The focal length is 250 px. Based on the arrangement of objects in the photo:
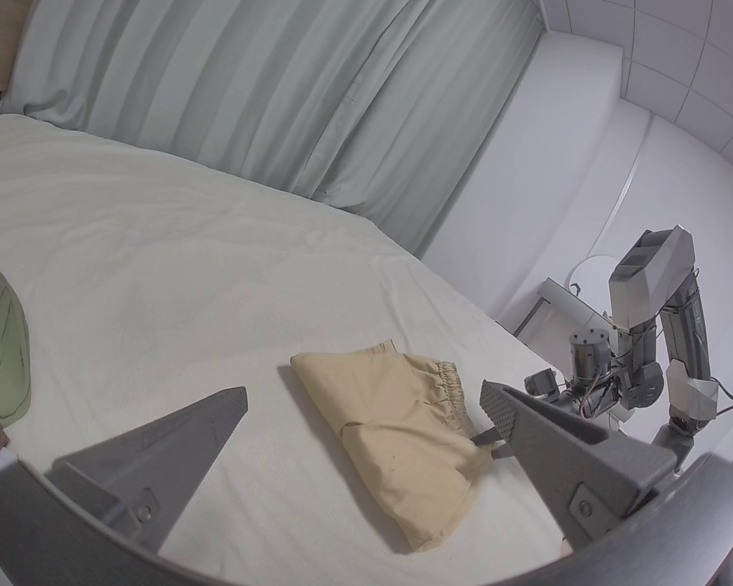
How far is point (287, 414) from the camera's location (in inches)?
9.96

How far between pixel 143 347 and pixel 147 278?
11.8cm

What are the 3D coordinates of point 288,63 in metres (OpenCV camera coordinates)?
(-0.318, -0.931, 0.746)

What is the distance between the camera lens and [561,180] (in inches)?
61.68

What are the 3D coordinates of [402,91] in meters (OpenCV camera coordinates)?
(0.207, -1.104, 1.120)

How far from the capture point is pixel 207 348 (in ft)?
0.84

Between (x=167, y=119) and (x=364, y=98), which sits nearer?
(x=167, y=119)

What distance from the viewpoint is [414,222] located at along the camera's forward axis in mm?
1960

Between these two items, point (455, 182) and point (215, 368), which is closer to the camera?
point (215, 368)

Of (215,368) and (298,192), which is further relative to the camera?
(298,192)

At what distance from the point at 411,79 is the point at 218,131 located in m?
1.06

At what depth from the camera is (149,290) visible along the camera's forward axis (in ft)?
0.85

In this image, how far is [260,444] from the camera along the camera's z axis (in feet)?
0.69

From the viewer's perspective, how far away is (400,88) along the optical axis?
43.43 inches

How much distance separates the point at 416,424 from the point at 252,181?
1.13 meters

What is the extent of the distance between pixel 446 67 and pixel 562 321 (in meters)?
2.35

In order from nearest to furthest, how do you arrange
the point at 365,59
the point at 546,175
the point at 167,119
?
the point at 167,119
the point at 365,59
the point at 546,175

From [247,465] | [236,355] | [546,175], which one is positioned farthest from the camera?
[546,175]

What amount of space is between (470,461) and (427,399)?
4.38 inches

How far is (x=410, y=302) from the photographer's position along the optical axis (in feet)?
2.34

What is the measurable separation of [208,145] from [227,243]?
0.71m

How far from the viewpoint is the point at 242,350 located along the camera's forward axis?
285 mm

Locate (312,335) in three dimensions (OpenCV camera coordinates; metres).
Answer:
(-0.082, 0.065, 0.381)
